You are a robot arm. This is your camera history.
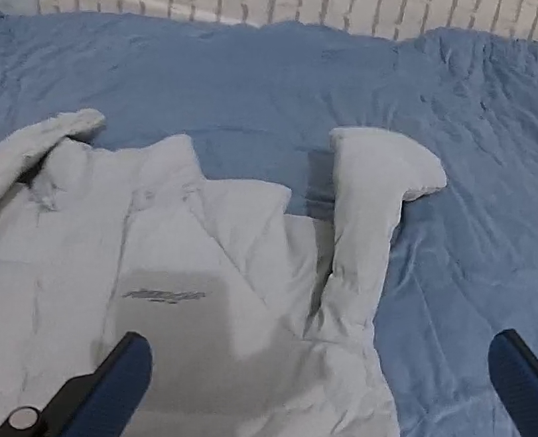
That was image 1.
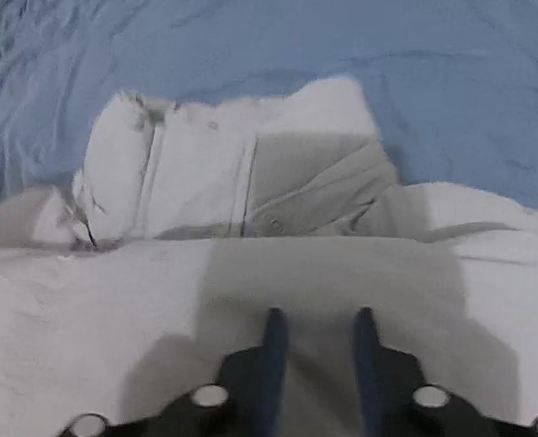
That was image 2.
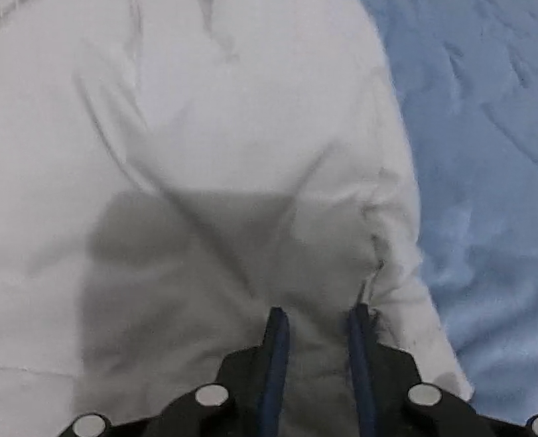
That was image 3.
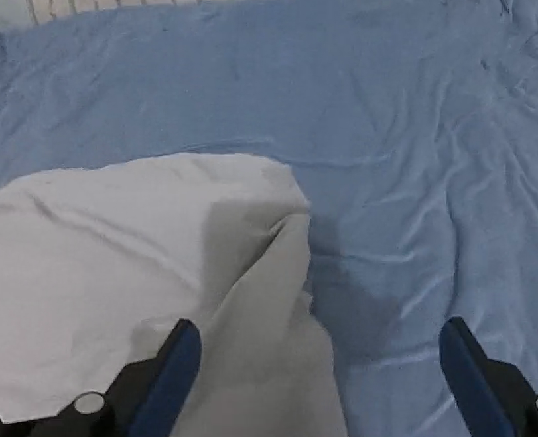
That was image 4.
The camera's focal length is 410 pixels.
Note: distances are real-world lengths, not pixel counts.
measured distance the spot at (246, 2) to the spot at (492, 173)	68.8cm
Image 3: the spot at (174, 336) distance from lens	12.3cm
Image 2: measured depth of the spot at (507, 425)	6.4cm
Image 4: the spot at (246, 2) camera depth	82.9cm
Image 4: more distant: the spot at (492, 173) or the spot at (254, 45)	the spot at (254, 45)
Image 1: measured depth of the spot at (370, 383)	31.5cm
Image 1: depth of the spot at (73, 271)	37.6cm
